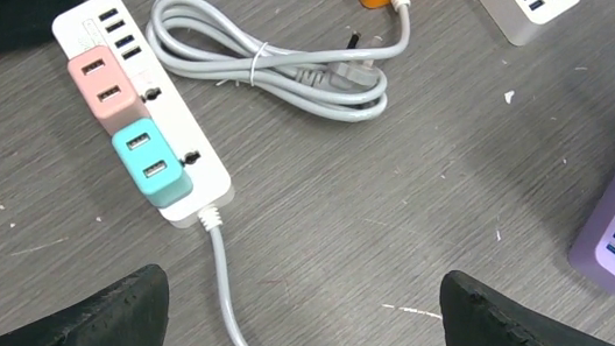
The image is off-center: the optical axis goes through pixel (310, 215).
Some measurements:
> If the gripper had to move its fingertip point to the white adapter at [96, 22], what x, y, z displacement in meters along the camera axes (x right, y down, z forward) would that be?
(-0.137, -0.143, 0.176)
